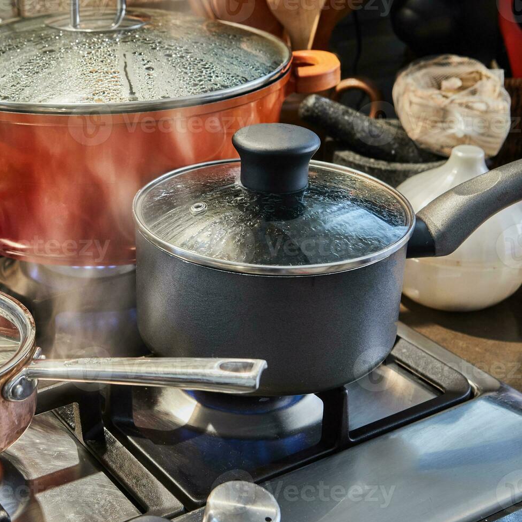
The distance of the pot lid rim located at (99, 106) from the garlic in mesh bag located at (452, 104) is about 368 mm.
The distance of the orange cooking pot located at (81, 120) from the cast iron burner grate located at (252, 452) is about 251 mm.
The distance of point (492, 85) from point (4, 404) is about 550 mm.
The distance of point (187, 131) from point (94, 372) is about 223 mm.
